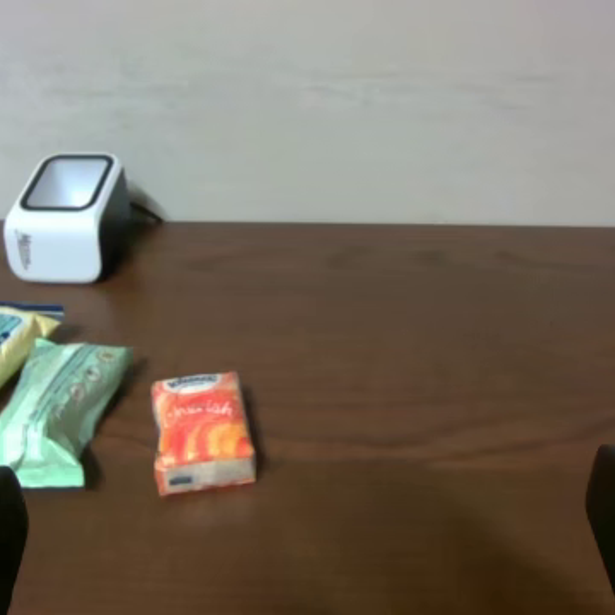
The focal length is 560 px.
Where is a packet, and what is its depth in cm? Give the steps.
Pixel: (204, 446)
Edge pixels: (160, 438), (246, 425)
Size in the image = √((246 − 160)² + (438 − 425)²) = 87 px
Real size ≈ 4.7 cm
Depth = focal length × real size ÷ size in the image = 560 × 4.7 ÷ 87 = 30.3 cm
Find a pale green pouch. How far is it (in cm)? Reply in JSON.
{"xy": [41, 433], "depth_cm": 29.2}
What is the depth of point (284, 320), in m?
0.448
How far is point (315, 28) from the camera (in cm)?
51.4
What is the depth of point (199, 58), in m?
0.536
